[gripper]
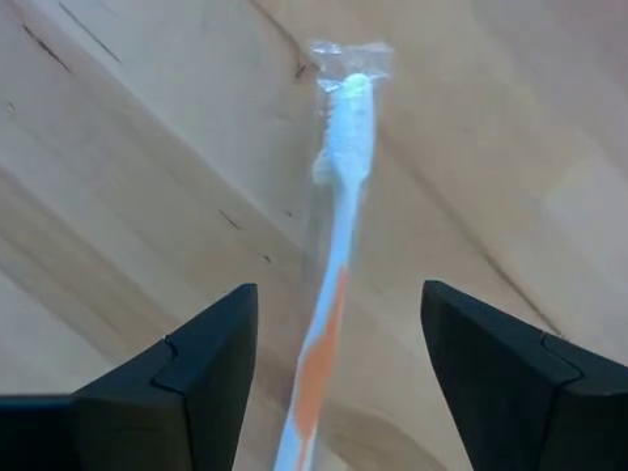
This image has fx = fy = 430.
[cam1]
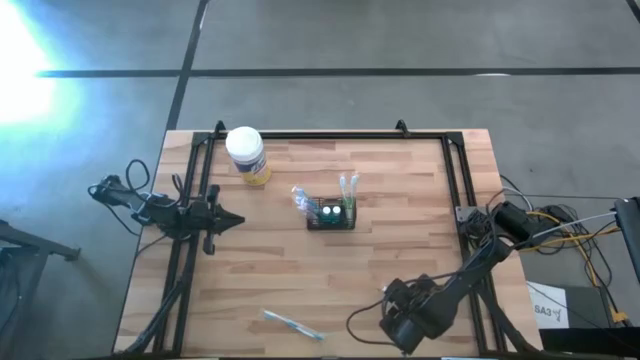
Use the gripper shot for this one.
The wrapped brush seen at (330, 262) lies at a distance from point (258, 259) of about one inch.
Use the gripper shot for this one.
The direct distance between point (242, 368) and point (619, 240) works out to five inches.
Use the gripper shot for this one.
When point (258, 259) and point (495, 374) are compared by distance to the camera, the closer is point (495, 374).
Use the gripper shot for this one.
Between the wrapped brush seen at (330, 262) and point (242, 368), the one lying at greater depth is the wrapped brush seen at (330, 262).
